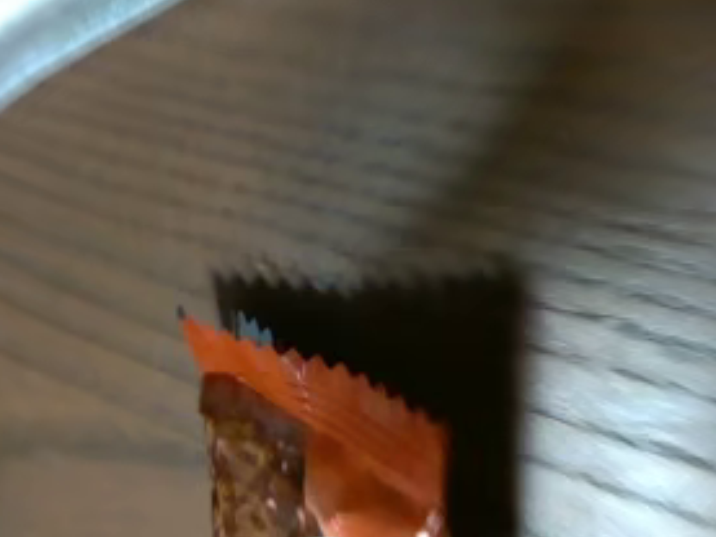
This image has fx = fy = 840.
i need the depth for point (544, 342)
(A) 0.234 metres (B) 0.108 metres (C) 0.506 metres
(B) 0.108 metres
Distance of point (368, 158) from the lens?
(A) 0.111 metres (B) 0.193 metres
(A) 0.111 metres
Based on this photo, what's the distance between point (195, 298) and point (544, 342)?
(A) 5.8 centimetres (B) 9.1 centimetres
(A) 5.8 centimetres
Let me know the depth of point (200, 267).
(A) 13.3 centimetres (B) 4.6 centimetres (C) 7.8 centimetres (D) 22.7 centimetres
(A) 13.3 centimetres
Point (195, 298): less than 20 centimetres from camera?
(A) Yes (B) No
(A) Yes
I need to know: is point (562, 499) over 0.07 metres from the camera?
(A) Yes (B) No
(A) Yes
